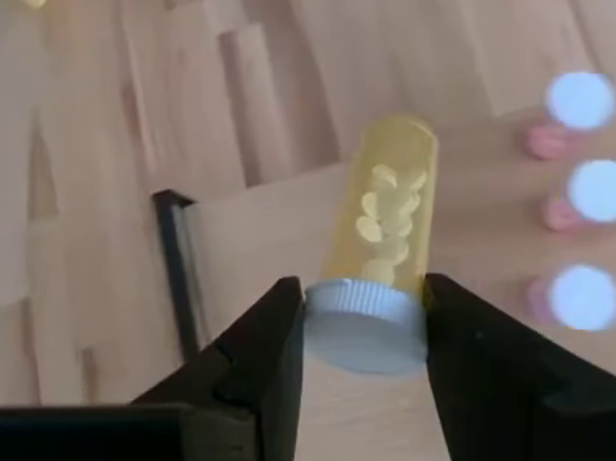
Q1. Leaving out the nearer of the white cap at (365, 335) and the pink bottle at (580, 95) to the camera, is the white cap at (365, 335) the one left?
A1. No.

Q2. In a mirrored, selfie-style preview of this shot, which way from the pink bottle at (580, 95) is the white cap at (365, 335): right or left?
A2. Right.

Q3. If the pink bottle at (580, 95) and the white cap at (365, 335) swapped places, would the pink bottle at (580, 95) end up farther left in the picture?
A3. Yes.

